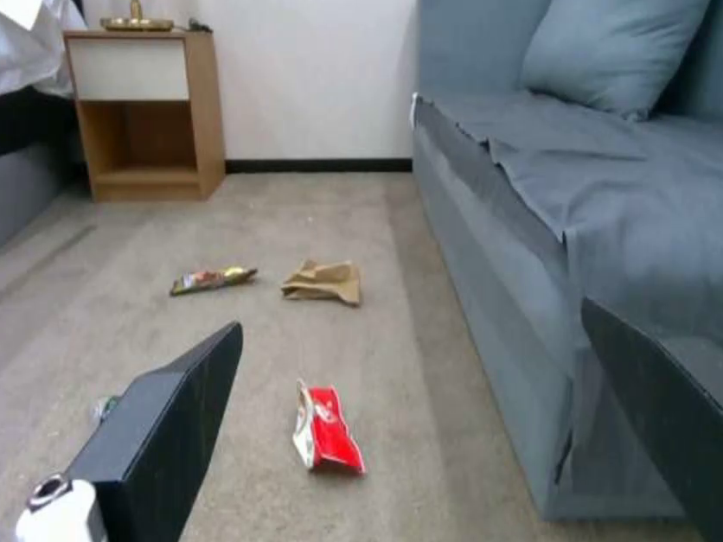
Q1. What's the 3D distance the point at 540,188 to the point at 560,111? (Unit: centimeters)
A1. 61.2 centimeters

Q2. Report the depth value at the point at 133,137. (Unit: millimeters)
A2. 1714 millimeters

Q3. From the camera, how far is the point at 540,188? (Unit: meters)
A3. 0.529 meters

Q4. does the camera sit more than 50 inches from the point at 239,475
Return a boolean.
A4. false

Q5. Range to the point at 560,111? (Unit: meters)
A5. 1.034 meters

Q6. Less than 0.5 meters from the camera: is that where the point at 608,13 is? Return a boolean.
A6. false

